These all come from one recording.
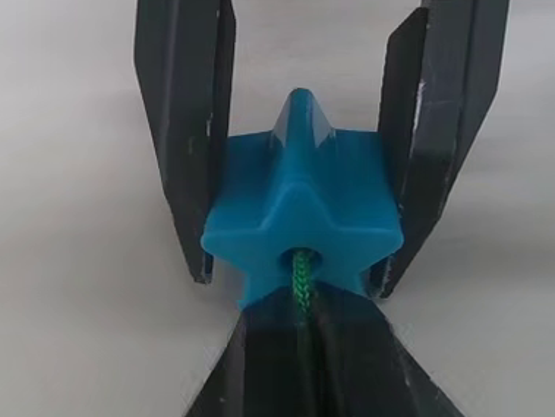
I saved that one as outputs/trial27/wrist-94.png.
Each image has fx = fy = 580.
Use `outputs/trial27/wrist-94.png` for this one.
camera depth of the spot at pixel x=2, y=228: 12.6 centimetres
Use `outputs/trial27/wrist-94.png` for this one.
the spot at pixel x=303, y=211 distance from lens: 8.7 centimetres
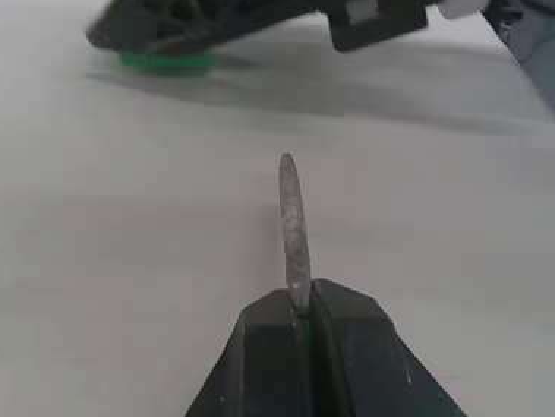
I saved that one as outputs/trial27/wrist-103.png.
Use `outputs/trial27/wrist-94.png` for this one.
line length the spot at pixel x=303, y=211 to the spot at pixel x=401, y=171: 1.9 centimetres
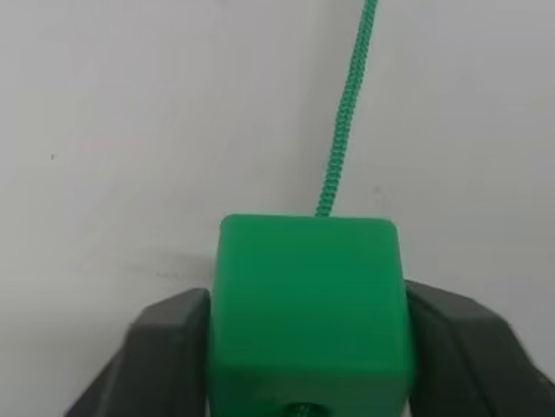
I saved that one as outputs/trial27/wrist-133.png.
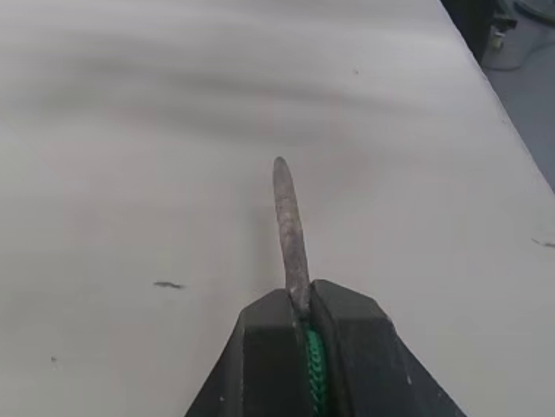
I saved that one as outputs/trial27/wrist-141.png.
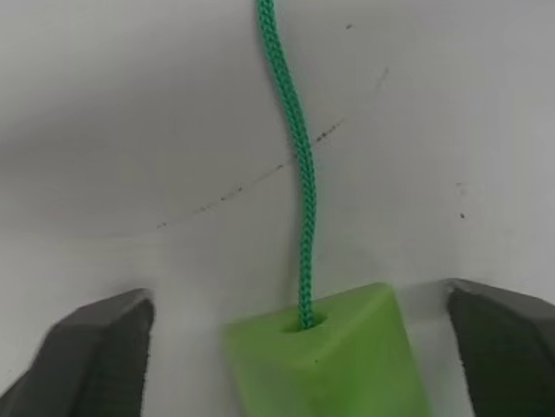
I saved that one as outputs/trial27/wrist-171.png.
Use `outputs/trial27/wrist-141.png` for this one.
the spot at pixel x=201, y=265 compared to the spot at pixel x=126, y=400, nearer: the spot at pixel x=126, y=400
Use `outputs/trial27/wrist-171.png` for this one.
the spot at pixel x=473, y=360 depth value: 8.7 centimetres
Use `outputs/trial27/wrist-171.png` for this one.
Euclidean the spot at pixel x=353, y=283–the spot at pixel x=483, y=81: 4.0 centimetres
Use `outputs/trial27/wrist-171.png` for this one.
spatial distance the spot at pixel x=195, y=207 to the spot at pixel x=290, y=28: 3.3 centimetres
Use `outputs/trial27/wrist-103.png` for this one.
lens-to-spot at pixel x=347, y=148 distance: 17.2 centimetres
